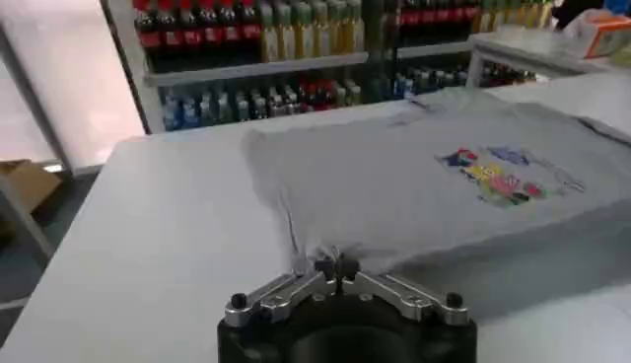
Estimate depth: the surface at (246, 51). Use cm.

128.3 centimeters

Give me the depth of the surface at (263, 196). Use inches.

16.8 inches

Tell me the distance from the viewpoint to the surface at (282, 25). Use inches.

49.3 inches

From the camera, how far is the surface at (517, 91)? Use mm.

727 millimeters

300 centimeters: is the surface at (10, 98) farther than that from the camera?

no

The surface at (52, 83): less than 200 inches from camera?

yes

